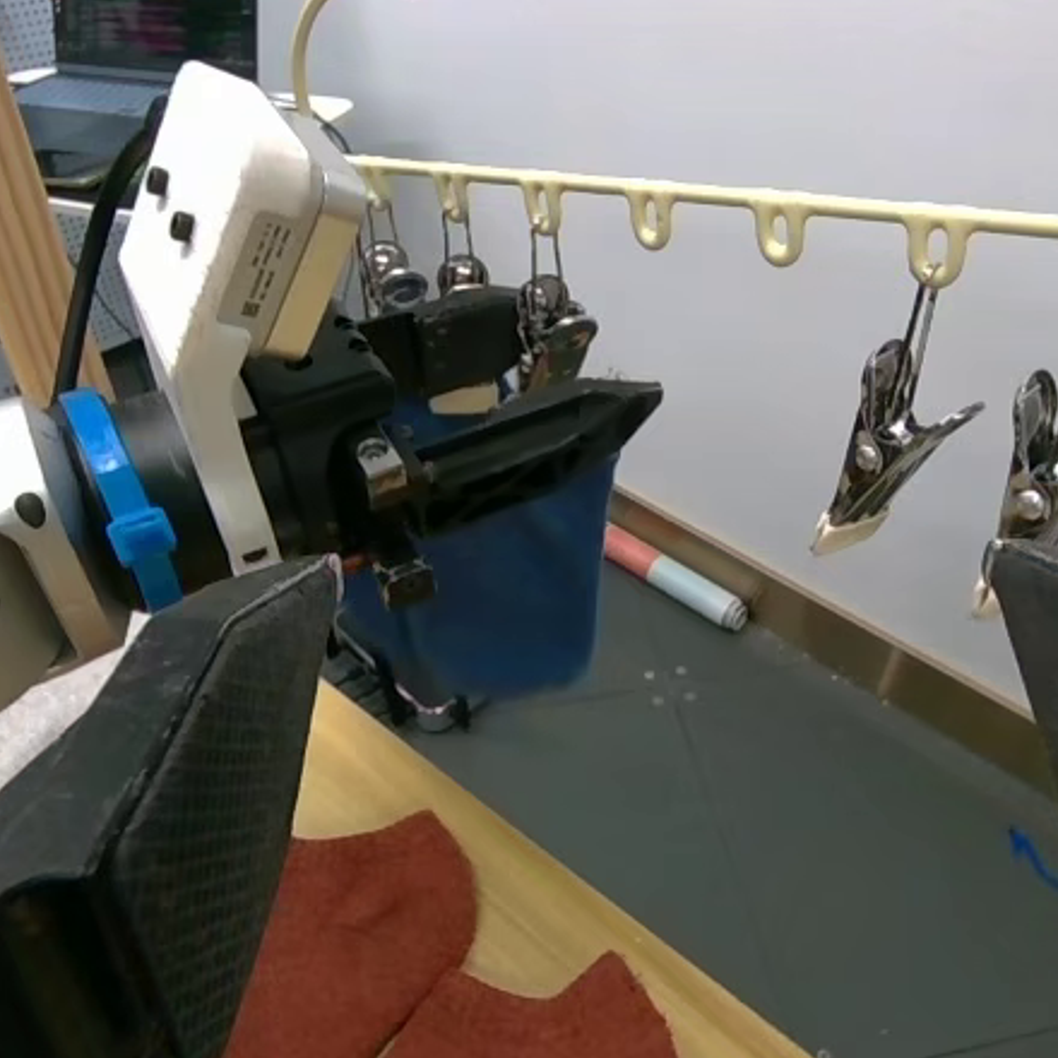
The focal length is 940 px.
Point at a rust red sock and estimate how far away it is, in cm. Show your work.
Location: (604, 1018)
Opposite edges: (419, 1007), (655, 1007)
Span in the image = 655 - 419 = 236 px
Physical span ≈ 7.7 cm
Depth = focal length · physical span / span in the image = 940 · 7.7 / 236 = 30.7 cm
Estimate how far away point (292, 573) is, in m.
0.096
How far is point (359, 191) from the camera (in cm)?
16.4
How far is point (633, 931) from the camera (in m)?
0.325
